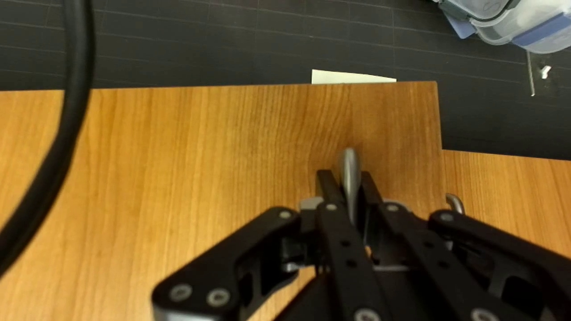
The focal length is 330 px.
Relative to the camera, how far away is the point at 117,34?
0.629m

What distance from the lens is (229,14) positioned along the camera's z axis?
2.194ft

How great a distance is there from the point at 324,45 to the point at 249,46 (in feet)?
0.514

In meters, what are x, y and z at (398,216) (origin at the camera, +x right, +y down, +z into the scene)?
(0.042, 0.021, 0.121)

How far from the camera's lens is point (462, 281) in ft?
0.266

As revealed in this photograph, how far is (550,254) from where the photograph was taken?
0.100m

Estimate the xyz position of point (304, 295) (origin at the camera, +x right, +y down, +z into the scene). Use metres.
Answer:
(0.005, 0.036, 0.087)

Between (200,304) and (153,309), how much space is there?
11mm

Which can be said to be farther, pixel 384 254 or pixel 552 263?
pixel 384 254

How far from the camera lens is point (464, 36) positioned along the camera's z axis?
620mm

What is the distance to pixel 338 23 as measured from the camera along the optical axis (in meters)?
0.701

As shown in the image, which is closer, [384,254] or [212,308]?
[212,308]

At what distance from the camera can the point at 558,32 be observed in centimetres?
53.8

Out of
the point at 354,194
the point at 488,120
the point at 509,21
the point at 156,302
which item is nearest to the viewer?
the point at 156,302

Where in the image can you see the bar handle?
(351, 162)

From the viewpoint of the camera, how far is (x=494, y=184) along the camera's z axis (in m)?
0.321

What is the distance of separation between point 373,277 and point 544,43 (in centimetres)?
69.2
